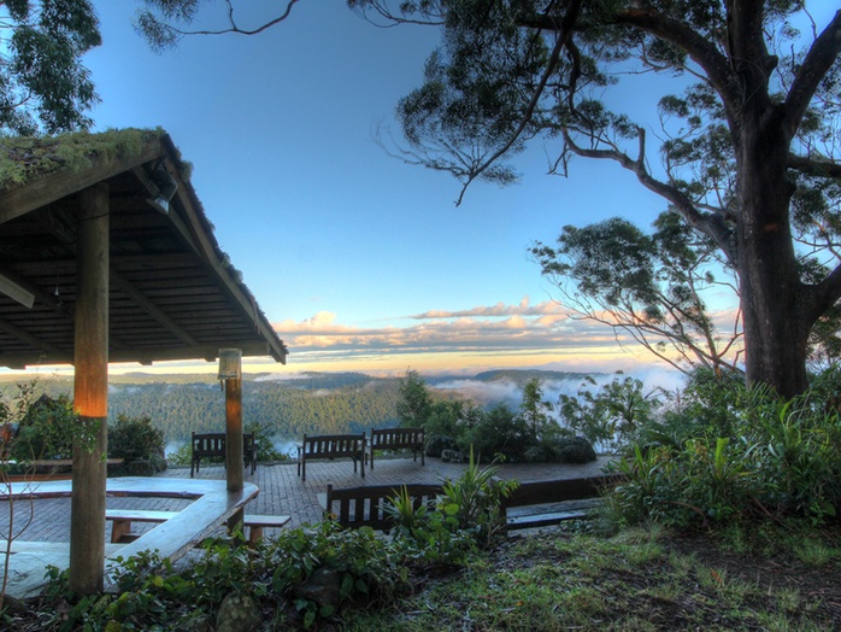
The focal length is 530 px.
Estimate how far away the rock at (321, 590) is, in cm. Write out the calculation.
Opposite edges: (297, 588), (340, 588)
True span ≈ 26.2 cm
Span in the image = 340 - 297 = 43 px
Distance from the camera = focal length · true span / span in the image = 530 · 26.2 / 43 = 322.9 cm
